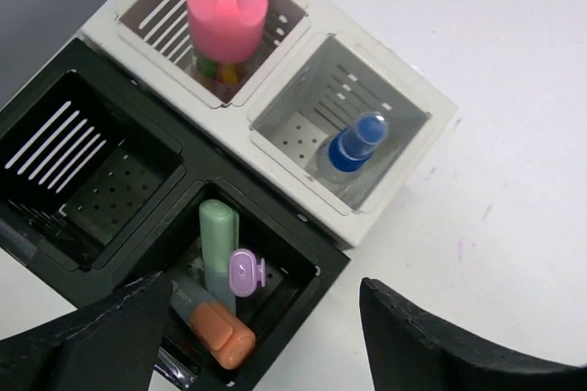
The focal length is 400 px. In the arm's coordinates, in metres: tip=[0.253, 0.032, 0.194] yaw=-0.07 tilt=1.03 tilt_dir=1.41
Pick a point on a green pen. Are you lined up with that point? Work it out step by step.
Green pen: at (217, 241)
Spot straight below the gripper: (250, 287)
Offset right in the picture ≈ -0.018 m
Offset up in the picture ≈ 0.026 m
Picture right, in the arm's axes = (cos(yaw), sin(yaw)) = (cos(-0.07), sin(-0.07)) = (0.998, -0.070)
Picture up, in the arm's axes = (-sin(yaw), cos(yaw)) = (0.070, 0.998)
Move = offset right × picture right + offset up × picture up = -0.018 × (0.998, -0.070) + 0.026 × (0.070, 0.998) = (-0.016, 0.027) m
Goal = tip + move = (0.253, 0.032) + (-0.016, 0.027) = (0.237, 0.059) m
Length of the move = √((-0.016)² + 0.027²) = 0.031 m
Lined up (within 0.02 m)? 0.031 ≥ 0.02, so no
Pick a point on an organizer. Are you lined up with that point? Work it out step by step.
Organizer: at (361, 220)
Spot straight below the gripper: (250, 287)
Offset right in the picture ≈ 0.060 m
Offset up in the picture ≈ 0.037 m
Picture right, in the arm's axes = (cos(yaw), sin(yaw)) = (cos(-0.07), sin(-0.07)) = (0.998, -0.070)
Picture up, in the arm's axes = (-sin(yaw), cos(yaw)) = (0.070, 0.998)
Move = offset right × picture right + offset up × picture up = 0.060 × (0.998, -0.070) + 0.037 × (0.070, 0.998) = (0.062, 0.033) m
Goal = tip + move = (0.253, 0.032) + (0.062, 0.033) = (0.315, 0.065) m
Length of the move = √(0.062² + 0.033²) = 0.070 m
Lined up (within 0.02 m)? 0.070 ≥ 0.02, so no
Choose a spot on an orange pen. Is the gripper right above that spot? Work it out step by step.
Orange pen: at (223, 333)
Spot straight below the gripper: (250, 287)
Offset right in the picture ≈ -0.013 m
Offset up in the picture ≈ -0.024 m
Picture right, in the arm's axes = (cos(yaw), sin(yaw)) = (cos(-0.07), sin(-0.07)) = (0.998, -0.070)
Picture up, in the arm's axes = (-sin(yaw), cos(yaw)) = (0.070, 0.998)
Move = offset right × picture right + offset up × picture up = -0.013 × (0.998, -0.070) + (-0.024) × (0.070, 0.998) = (-0.015, -0.023) m
Goal = tip + move = (0.253, 0.032) + (-0.015, -0.023) = (0.238, 0.009) m
Length of the move = √((-0.015)² + (-0.023)²) = 0.027 m
Lined up (within 0.02 m)? 0.027 ≥ 0.02, so no
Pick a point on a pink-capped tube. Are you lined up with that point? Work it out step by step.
Pink-capped tube: at (226, 22)
Spot straight below the gripper: (250, 287)
Offset right in the picture ≈ -0.017 m
Offset up in the picture ≈ 0.132 m
Picture right, in the arm's axes = (cos(yaw), sin(yaw)) = (cos(-0.07), sin(-0.07)) = (0.998, -0.070)
Picture up, in the arm's axes = (-sin(yaw), cos(yaw)) = (0.070, 0.998)
Move = offset right × picture right + offset up × picture up = -0.017 × (0.998, -0.070) + 0.132 × (0.070, 0.998) = (-0.008, 0.133) m
Goal = tip + move = (0.253, 0.032) + (-0.008, 0.133) = (0.245, 0.165) m
Length of the move = √((-0.008)² + 0.133²) = 0.133 m
Lined up (within 0.02 m)? 0.133 ≥ 0.02, so no
